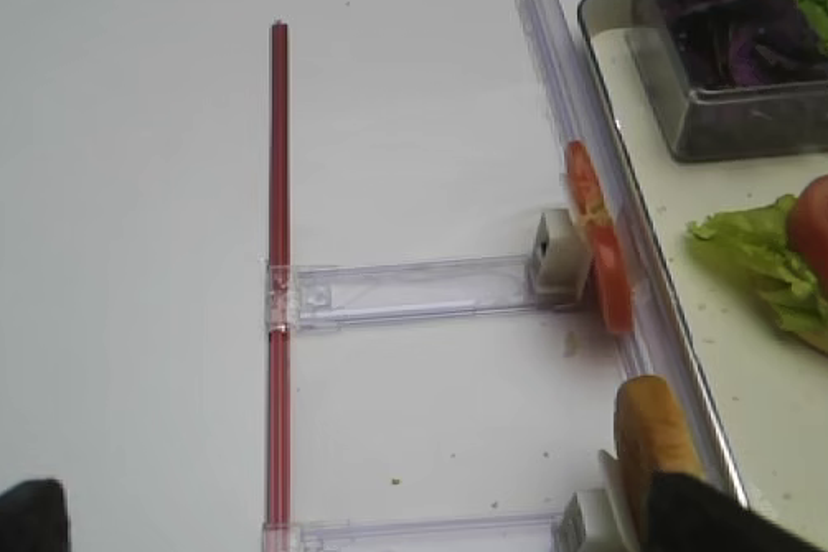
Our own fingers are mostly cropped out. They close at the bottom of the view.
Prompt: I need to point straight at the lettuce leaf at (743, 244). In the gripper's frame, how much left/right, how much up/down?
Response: 0.186 meters to the right; 0.026 meters down

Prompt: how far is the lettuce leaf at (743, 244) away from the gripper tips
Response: 0.329 meters

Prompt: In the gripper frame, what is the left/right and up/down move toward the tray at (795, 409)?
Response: 0.196 meters to the right; 0.087 meters down

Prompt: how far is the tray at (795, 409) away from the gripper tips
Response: 0.306 meters

